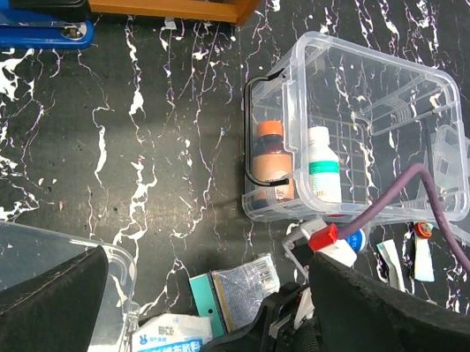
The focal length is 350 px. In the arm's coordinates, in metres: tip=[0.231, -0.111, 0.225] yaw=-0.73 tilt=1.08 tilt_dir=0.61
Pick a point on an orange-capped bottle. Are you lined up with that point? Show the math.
Orange-capped bottle: at (272, 163)
Going straight down, the gripper lands at: (125, 264)
Offset right in the image ≈ 0.141 m
Offset up in the image ≈ 0.108 m
Image right, in the arm's axes = (cos(yaw), sin(yaw)) = (cos(-0.73), sin(-0.73)) = (0.745, -0.667)
Image up, in the arm's axes = (-sin(yaw), cos(yaw)) = (0.667, 0.745)
Move = offset right × image right + offset up × image up = 0.141 × (0.745, -0.667) + 0.108 × (0.667, 0.745) = (0.177, -0.014) m
New position = tip + move = (0.231, -0.111) + (0.177, -0.014) = (0.408, -0.125) m
Distance to move = √(0.177² + (-0.014)²) = 0.178 m
Lined up (within 0.02 m)? 0.178 ≥ 0.02, so no
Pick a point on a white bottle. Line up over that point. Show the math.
White bottle: at (322, 172)
Going straight down, the gripper lands at: (125, 264)
Offset right in the image ≈ 0.207 m
Offset up in the image ≈ 0.105 m
Image right, in the arm's axes = (cos(yaw), sin(yaw)) = (cos(-0.73), sin(-0.73)) = (0.745, -0.667)
Image up, in the arm's axes = (-sin(yaw), cos(yaw)) = (0.667, 0.745)
Move = offset right × image right + offset up × image up = 0.207 × (0.745, -0.667) + 0.105 × (0.667, 0.745) = (0.224, -0.060) m
New position = tip + move = (0.231, -0.111) + (0.224, -0.060) = (0.455, -0.171) m
Distance to move = √(0.224² + (-0.060)²) = 0.232 m
Lined up already (within 0.02 m)? 0.232 ≥ 0.02, so no
